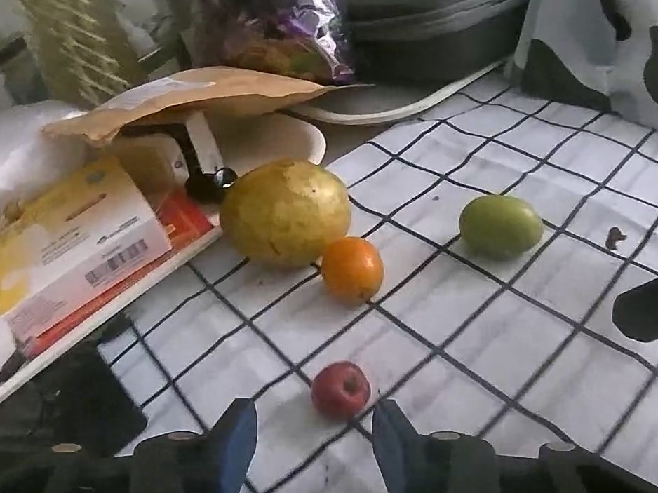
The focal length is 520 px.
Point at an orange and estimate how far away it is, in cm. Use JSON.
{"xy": [353, 268], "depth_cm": 23.2}
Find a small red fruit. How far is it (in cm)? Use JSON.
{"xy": [339, 390], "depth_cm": 19.3}
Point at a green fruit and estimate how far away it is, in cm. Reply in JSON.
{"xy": [499, 226], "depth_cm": 22.6}
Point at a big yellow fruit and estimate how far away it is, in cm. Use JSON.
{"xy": [285, 212], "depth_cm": 23.9}
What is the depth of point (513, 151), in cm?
29.2
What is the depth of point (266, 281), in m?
0.268
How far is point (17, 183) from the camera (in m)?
0.317
